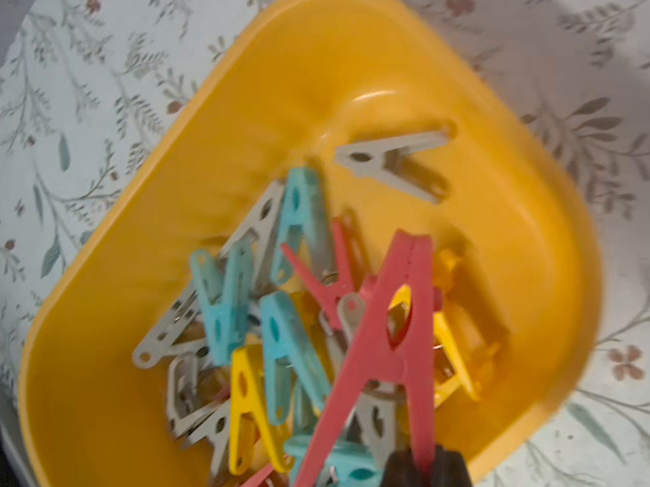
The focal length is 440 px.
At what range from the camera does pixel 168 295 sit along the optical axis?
26.3cm

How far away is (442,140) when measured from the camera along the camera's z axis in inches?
7.59

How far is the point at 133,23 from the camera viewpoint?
0.310m

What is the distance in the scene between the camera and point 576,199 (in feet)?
0.366

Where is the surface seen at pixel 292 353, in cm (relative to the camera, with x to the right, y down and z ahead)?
(-1.3, 4.6, 20.8)

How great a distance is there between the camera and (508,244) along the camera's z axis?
0.591 ft

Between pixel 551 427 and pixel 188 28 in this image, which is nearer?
pixel 551 427

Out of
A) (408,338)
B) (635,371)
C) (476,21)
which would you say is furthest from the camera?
(476,21)

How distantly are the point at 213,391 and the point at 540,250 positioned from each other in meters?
0.182

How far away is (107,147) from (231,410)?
0.184m

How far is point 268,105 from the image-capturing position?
7.94 inches

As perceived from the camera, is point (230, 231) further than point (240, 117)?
Yes

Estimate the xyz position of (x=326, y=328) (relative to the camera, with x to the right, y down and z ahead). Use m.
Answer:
(0.003, 0.037, 0.213)

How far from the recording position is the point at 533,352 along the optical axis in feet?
0.554

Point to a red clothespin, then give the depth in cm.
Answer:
(380, 347), 9.9 cm

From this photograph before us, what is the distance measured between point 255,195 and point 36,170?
200mm

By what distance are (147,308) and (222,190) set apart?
0.078 m

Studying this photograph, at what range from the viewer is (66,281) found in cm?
22.3
